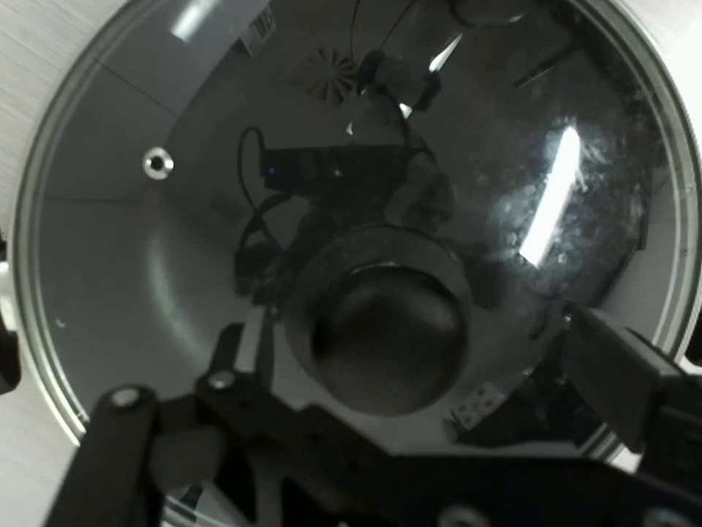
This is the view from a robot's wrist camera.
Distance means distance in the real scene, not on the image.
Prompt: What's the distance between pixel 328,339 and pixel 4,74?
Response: It's about 241 millimeters.

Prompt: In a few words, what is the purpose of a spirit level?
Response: Checking whether surfaces are level.

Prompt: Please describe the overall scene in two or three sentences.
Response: A round, transparent lid with a metallic rim and a dark central knob fills most of the view, with a small metal-ringed hole to one side of the knob. Its glossy surface shows reflections of bright lights and dark equipment with cables. Dark gripper parts extend across the bottom of the image, and a pale surface is visible at the corners.

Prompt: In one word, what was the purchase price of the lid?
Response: Unknown.

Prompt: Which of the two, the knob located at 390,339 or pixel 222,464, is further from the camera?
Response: The knob located at 390,339, by depth.

